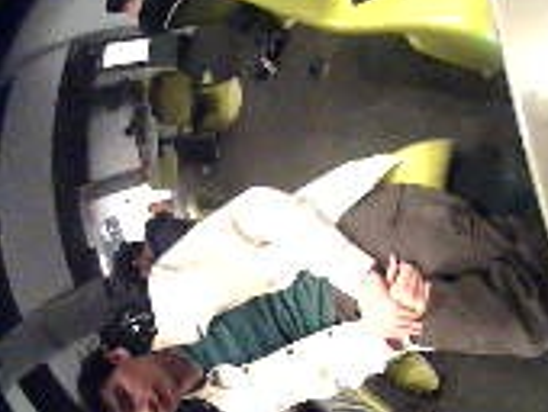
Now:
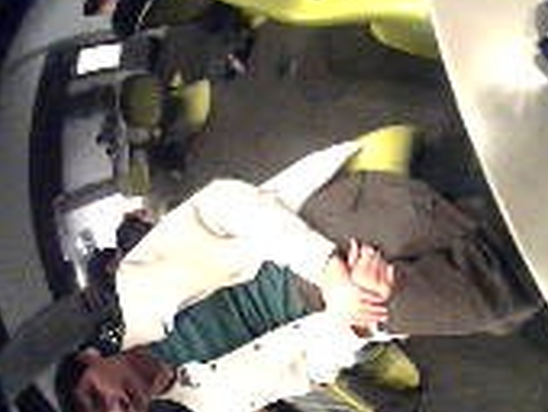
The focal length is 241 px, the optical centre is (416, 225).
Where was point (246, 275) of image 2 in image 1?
[282, 284]
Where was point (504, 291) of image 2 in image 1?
[541, 319]
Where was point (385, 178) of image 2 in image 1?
[424, 195]
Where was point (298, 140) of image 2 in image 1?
[331, 143]
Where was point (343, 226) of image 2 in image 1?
[382, 242]
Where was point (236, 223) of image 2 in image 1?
[274, 232]
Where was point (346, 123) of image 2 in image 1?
[380, 129]
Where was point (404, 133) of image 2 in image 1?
[442, 147]
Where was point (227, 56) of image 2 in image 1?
[258, 56]
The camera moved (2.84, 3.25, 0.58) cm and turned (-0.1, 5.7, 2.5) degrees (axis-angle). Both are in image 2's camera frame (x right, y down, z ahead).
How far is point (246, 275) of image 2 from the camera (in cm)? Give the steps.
Same point in image 1: (282, 284)
Lens distortion: too large to triangulate
Depth by eye ≈ 43.4 cm
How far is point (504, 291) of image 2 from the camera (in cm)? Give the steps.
Same point in image 1: (541, 319)
Lens distortion: too large to triangulate
Depth by eye ≈ 29.3 cm
